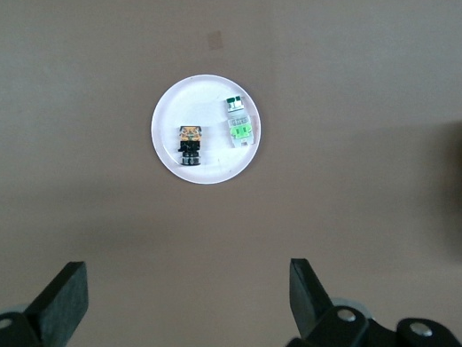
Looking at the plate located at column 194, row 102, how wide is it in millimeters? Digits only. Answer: 185
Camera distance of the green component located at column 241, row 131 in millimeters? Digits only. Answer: 566
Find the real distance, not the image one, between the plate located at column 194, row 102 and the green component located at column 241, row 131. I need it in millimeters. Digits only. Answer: 97
